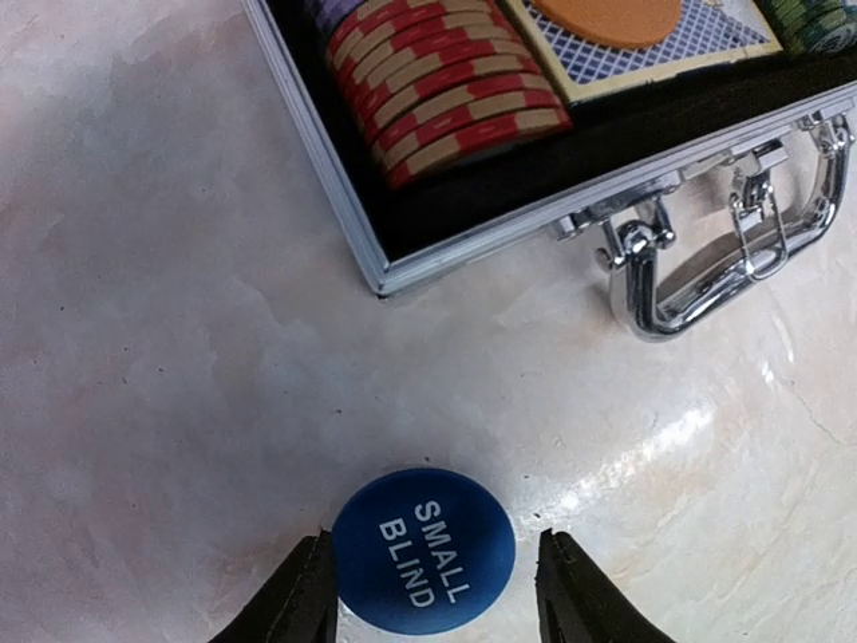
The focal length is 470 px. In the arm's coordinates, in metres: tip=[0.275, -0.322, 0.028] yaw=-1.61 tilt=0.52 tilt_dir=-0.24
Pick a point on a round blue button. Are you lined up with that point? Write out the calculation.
Round blue button: pixel (423, 539)
Going straight down, the gripper lands at: (429, 534)
Offset right in the picture ~ -0.002 m
Offset up in the picture ~ -0.002 m
Picture right, in the arm's axes = (cos(yaw), sin(yaw)) = (cos(-1.61), sin(-1.61)) = (-0.039, -0.999)
Picture up, in the arm's axes = (-sin(yaw), cos(yaw)) = (0.999, -0.039)
Move = offset right * picture right + offset up * picture up = -0.002 * (-0.039, -0.999) + (-0.002) * (0.999, -0.039) = (-0.002, 0.002) m
Target = tip + move = (0.275, -0.322) + (-0.002, 0.002) = (0.273, -0.320) m
Length of the move = sqrt((-0.002)**2 + 0.002**2) = 0.003 m
Lined up (within 0.02 m)? 0.003 < 0.02, so yes
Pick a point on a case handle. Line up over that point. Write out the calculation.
Case handle: pixel (656, 315)
Going straight down, the gripper lands at: (429, 534)
Offset right in the picture ~ 0.055 m
Offset up in the picture ~ 0.051 m
Picture right, in the arm's axes = (cos(yaw), sin(yaw)) = (cos(-1.61), sin(-1.61)) = (-0.039, -0.999)
Picture up, in the arm's axes = (-sin(yaw), cos(yaw)) = (0.999, -0.039)
Move = offset right * picture right + offset up * picture up = 0.055 * (-0.039, -0.999) + 0.051 * (0.999, -0.039) = (0.049, -0.057) m
Target = tip + move = (0.275, -0.322) + (0.049, -0.057) = (0.324, -0.379) m
Length of the move = sqrt(0.049**2 + (-0.057)**2) = 0.075 m
Lined up to begin with (within 0.02 m)? 0.075 >= 0.02, so no
